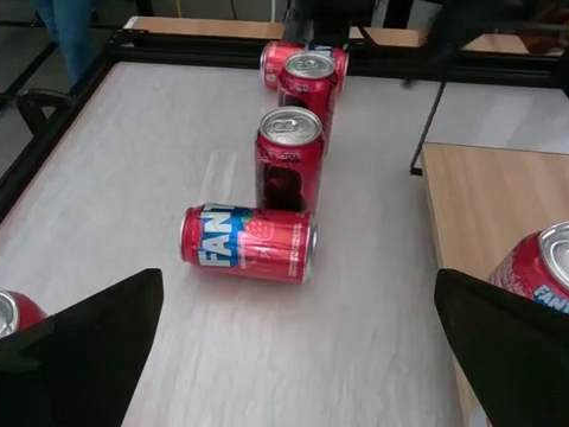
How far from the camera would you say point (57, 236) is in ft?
1.313

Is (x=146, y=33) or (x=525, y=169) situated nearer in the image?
(x=525, y=169)

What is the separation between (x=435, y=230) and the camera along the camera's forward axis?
1.243ft

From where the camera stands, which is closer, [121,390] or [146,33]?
[121,390]

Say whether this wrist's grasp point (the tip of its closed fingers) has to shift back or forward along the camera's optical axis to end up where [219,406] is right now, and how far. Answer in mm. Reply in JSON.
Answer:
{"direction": "forward", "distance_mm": 194}

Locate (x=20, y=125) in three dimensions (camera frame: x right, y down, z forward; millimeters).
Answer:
(-1281, -429, 1772)

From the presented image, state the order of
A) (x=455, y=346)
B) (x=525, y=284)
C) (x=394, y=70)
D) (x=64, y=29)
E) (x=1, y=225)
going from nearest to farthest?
(x=455, y=346), (x=525, y=284), (x=1, y=225), (x=394, y=70), (x=64, y=29)

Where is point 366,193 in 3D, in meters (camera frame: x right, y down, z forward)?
(0.096, -0.023, 0.459)

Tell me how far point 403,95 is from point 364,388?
436 mm

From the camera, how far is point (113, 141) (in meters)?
0.501

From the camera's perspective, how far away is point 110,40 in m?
0.646

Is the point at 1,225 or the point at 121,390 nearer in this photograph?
the point at 121,390

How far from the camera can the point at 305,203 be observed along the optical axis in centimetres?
37.8

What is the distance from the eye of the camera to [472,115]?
56.5 cm

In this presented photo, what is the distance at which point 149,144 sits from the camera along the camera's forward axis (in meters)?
0.500

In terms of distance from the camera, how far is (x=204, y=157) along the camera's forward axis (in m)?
0.489

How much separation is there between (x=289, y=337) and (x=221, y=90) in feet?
1.302

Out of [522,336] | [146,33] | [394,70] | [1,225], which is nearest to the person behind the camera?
[522,336]

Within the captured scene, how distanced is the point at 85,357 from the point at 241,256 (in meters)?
0.271

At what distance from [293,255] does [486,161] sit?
0.254 m

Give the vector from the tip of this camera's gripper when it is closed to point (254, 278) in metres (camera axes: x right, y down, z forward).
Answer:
(-0.034, 0.044, 0.270)

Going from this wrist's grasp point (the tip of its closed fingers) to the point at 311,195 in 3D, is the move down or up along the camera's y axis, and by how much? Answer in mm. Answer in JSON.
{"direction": "up", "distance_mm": 38}

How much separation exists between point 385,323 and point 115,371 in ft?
1.030

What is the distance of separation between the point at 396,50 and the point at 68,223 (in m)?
0.561

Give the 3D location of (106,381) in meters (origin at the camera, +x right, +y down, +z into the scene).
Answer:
(-0.036, 0.034, 0.074)

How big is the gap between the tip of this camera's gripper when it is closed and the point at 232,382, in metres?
0.244

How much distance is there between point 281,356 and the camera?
33.2 cm
